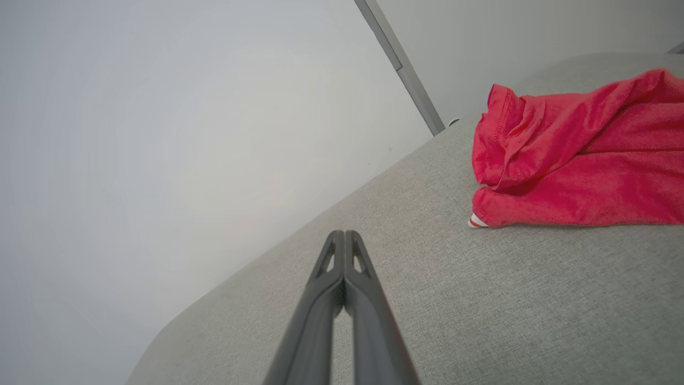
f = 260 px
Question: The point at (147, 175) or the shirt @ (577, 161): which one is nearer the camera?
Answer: The shirt @ (577, 161).

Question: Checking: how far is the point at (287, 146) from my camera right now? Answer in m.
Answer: Around 0.658 m.

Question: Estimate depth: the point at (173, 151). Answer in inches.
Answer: Around 25.9 in.

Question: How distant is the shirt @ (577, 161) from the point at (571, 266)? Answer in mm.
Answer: Around 78 mm.

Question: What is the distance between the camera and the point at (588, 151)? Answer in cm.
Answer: Around 18.8 cm.

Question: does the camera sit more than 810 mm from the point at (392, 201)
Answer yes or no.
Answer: No.

